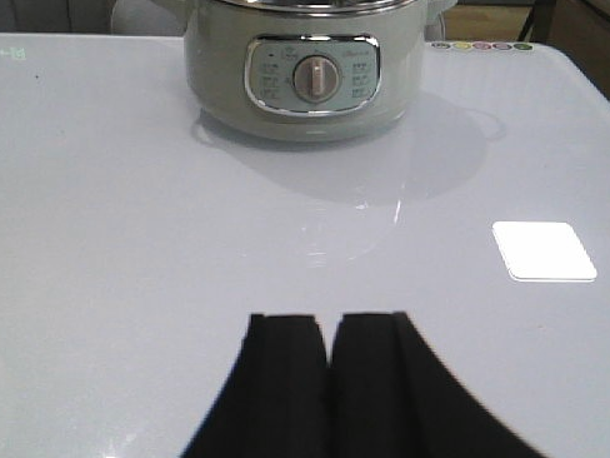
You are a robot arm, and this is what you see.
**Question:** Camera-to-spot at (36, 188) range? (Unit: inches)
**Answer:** 21.3 inches.

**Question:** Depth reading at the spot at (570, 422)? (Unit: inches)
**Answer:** 14.2 inches.

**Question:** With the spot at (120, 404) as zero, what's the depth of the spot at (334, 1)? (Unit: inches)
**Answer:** 5.8 inches.

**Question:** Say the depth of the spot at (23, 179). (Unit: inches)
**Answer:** 21.7 inches.

